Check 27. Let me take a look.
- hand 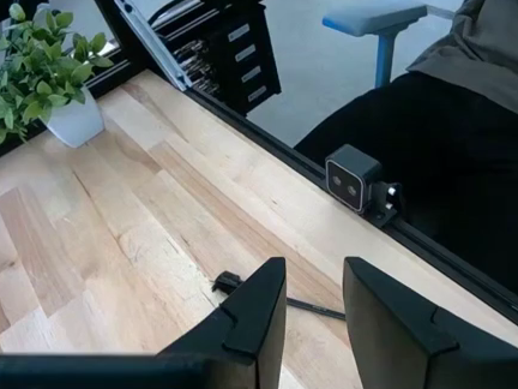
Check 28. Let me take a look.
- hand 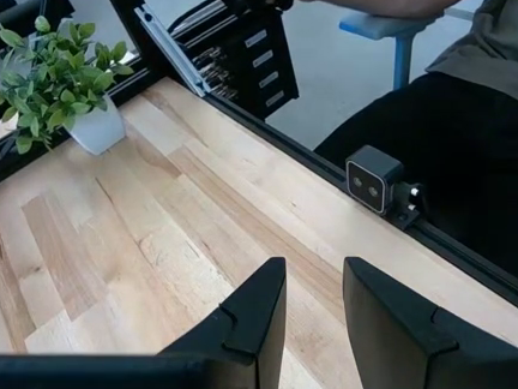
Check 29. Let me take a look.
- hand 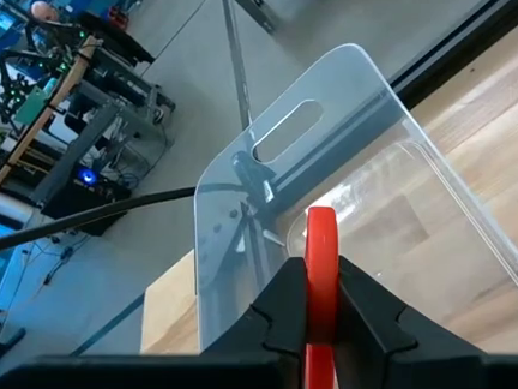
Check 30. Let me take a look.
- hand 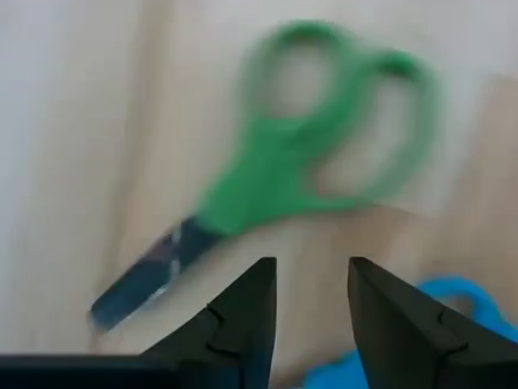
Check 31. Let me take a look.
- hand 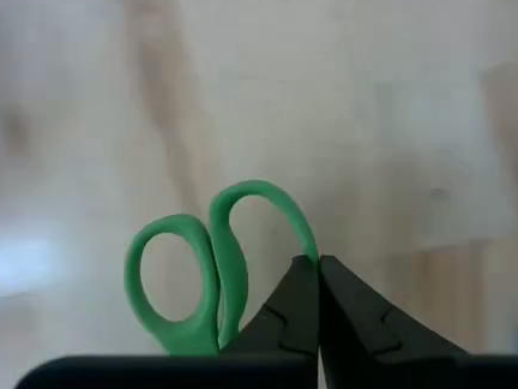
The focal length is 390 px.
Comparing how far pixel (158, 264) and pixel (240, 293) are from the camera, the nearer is pixel (240, 293).
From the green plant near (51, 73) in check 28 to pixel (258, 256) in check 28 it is 12.2 inches.
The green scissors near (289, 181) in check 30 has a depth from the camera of 4.7 inches.
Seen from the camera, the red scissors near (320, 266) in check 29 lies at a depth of 3.5 inches.
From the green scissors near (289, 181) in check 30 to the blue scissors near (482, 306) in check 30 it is 2.9 inches.
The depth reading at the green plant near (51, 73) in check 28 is 17.5 inches.
